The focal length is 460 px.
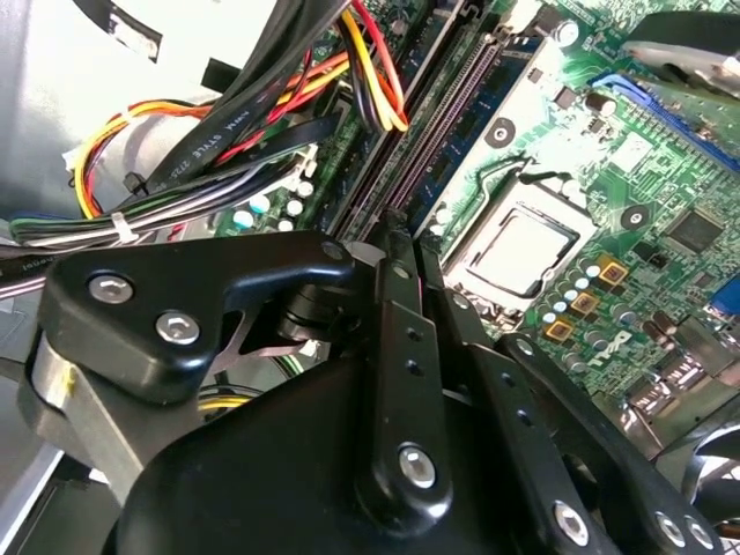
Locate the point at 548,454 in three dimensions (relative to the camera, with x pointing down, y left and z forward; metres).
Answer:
(0.030, -0.030, 0.077)

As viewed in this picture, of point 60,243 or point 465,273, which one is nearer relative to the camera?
point 60,243

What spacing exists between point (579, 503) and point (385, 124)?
3.36 inches

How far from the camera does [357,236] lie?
0.616ft

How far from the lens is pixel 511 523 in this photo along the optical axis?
68 mm

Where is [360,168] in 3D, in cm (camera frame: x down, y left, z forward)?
(-3.6, 0.3, 15.7)

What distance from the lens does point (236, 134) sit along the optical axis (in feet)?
0.370

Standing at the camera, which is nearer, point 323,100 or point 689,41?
point 689,41

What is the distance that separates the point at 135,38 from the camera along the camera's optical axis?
0.110 meters

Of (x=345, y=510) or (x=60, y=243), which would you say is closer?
(x=345, y=510)

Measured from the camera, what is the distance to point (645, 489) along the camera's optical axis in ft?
0.280

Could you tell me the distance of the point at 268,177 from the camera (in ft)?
0.449

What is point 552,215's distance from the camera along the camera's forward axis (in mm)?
188

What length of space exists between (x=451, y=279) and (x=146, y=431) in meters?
0.153

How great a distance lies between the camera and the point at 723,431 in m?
0.191

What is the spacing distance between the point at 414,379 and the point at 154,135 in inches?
6.19

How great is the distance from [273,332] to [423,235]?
0.282ft

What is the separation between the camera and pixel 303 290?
11.0cm

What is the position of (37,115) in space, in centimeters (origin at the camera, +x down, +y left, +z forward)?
(-6.4, 13.3, 18.2)

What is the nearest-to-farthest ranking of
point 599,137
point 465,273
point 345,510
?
point 345,510 < point 599,137 < point 465,273

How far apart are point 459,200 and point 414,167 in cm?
2.6

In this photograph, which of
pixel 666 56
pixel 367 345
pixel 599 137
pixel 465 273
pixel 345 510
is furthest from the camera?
pixel 465 273

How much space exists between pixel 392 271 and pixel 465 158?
0.197ft
